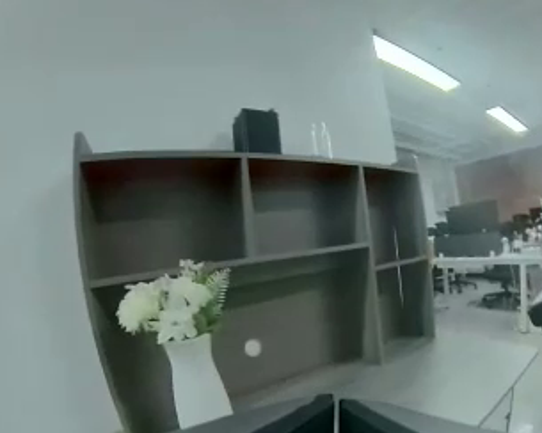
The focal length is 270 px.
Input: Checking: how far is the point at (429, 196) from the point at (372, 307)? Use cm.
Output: 473.8 centimeters
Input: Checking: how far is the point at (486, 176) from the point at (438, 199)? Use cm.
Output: 124.6 centimeters
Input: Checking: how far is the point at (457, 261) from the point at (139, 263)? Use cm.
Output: 307.9 centimeters
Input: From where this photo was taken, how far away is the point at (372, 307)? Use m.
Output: 0.666 meters
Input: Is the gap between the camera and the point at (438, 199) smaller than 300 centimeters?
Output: no
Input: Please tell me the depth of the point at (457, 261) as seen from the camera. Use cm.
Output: 251.0 centimeters
